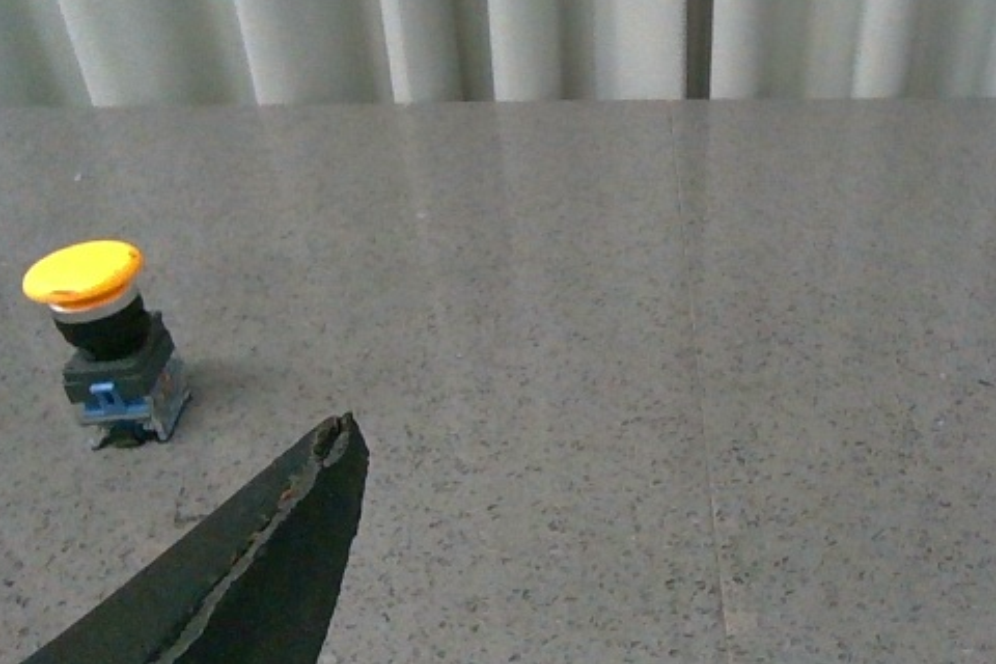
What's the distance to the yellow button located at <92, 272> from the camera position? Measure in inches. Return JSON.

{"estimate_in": 11.8}

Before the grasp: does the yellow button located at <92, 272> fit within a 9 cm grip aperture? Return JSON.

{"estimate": true}

